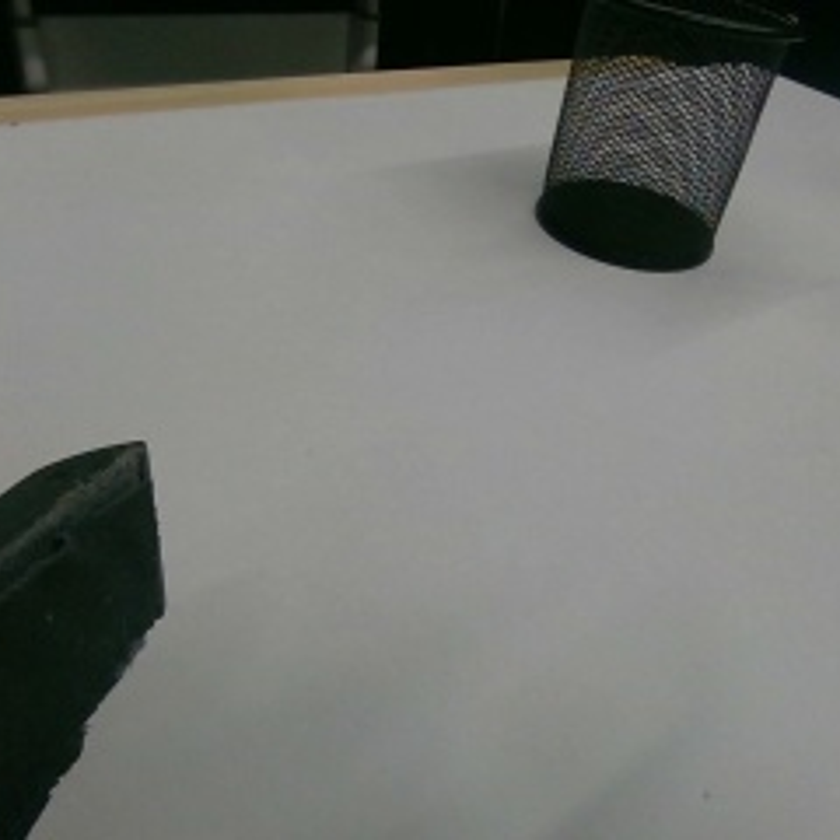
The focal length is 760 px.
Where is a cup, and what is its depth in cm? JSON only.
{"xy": [677, 61], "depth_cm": 27.5}
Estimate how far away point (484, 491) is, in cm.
21.0
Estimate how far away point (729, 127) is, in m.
0.293
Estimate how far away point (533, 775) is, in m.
0.150
